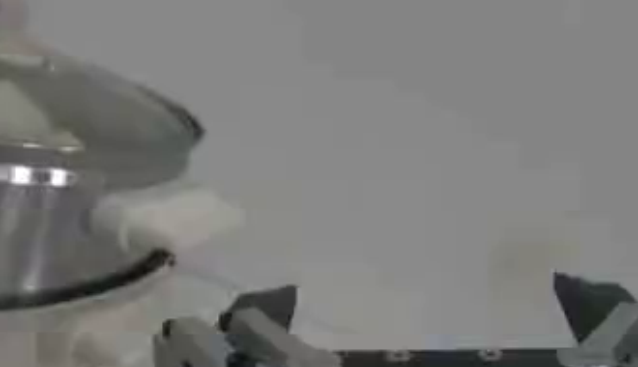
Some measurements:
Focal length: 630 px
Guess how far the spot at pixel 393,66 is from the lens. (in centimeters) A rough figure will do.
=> 65 cm
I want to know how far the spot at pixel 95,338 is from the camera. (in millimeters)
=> 318 mm
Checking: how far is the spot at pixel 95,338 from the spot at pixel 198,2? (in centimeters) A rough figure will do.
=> 47 cm
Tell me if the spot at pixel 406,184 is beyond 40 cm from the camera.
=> Yes
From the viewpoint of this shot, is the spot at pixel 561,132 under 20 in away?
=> No
